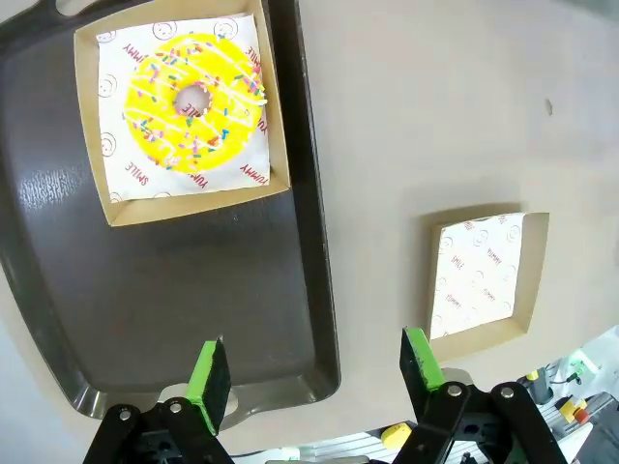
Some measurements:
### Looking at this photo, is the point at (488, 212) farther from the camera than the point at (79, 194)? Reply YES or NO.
YES

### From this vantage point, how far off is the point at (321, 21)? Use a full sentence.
The depth of the point at (321, 21) is 23.0 cm.

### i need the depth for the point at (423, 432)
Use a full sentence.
The distance from the camera to the point at (423, 432) comes out to 8.1 cm.

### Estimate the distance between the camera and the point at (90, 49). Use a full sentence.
The distance from the camera to the point at (90, 49) comes out to 18.6 cm.

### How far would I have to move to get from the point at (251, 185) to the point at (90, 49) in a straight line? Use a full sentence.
The actual distance between the point at (251, 185) and the point at (90, 49) is close to 15.8 cm.

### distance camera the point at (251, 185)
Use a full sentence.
The camera sees the point at (251, 185) at a depth of 24.8 cm.

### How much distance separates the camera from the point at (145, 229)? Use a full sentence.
The photo places the point at (145, 229) at a depth of 25.8 cm.

